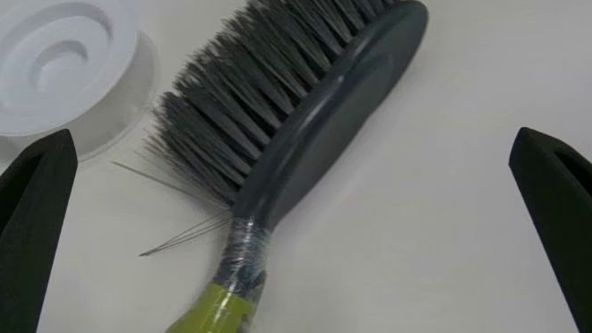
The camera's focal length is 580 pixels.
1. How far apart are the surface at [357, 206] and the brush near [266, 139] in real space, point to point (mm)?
52 millimetres
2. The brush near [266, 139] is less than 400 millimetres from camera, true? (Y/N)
Y
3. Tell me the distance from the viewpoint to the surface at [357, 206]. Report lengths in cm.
26.1 centimetres
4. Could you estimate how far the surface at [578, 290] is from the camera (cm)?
10.1 centimetres
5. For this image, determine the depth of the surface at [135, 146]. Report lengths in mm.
303 millimetres
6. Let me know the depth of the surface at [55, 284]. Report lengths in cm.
27.0 centimetres
